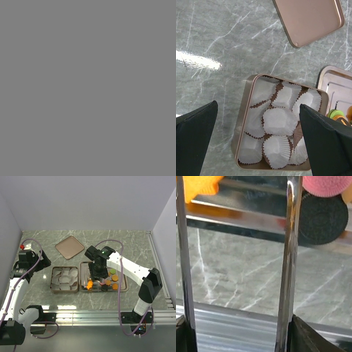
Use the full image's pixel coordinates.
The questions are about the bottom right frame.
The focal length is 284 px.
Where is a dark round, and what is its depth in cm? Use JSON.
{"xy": [323, 219], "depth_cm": 23.4}
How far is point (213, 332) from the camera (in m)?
0.373
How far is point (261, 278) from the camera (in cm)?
30.6
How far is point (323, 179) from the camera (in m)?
0.212
